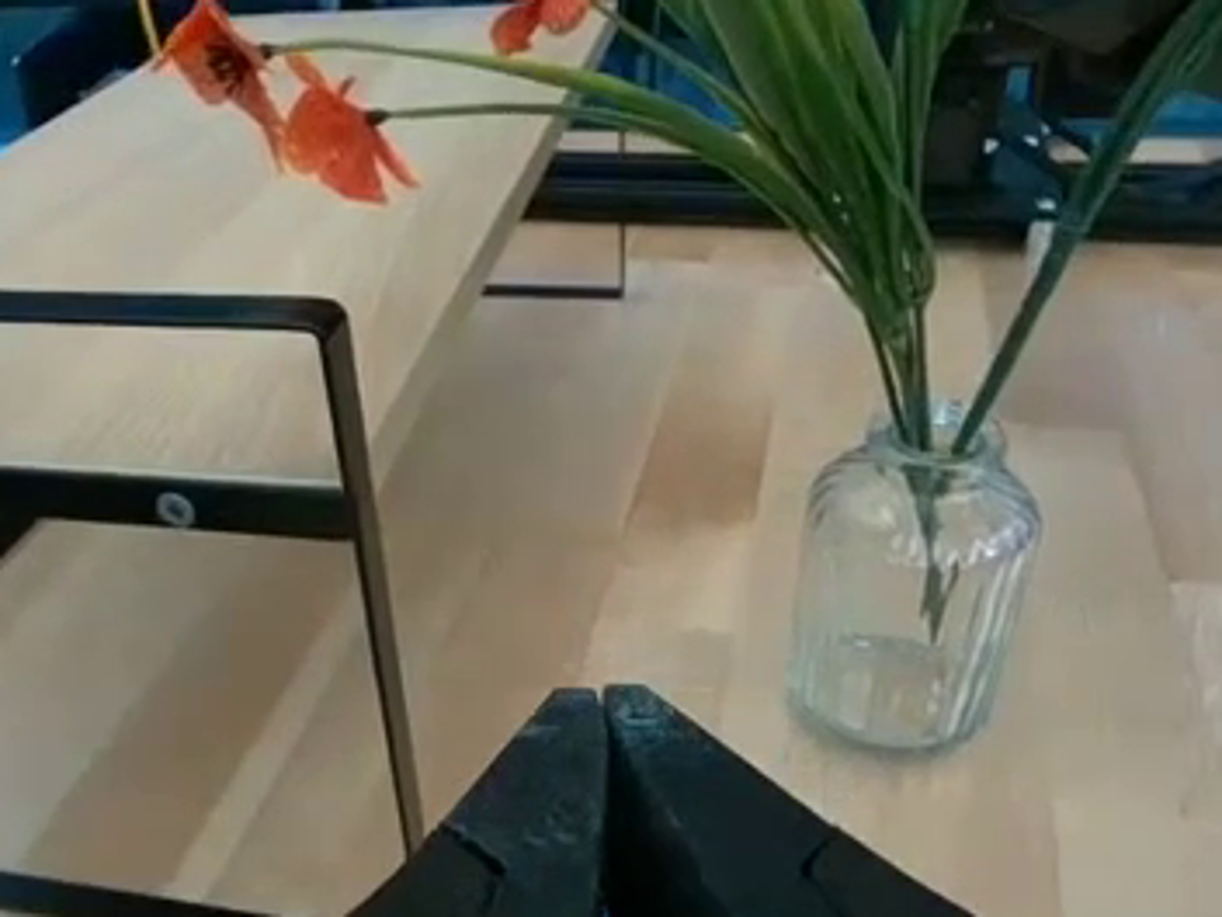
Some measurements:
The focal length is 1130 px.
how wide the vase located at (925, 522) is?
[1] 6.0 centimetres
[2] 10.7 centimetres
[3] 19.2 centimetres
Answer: [1]
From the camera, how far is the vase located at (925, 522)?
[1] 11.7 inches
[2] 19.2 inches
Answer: [1]
